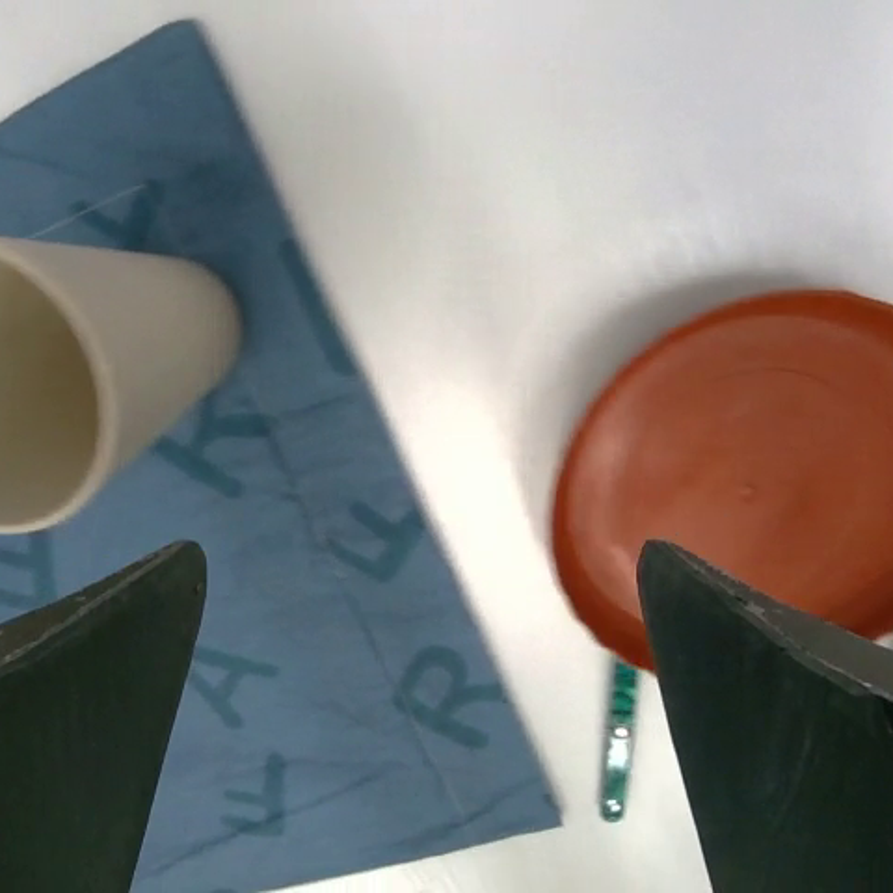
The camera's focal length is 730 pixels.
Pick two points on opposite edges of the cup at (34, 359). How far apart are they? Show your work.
True span ≈ 8.5 cm
Edge pixels: (14, 533), (48, 245)
Span in pixels = √((48 − 14)² + (533 − 245)²) = 290 px
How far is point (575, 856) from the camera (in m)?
0.385
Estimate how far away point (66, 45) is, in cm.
29.5
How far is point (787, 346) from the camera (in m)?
0.278
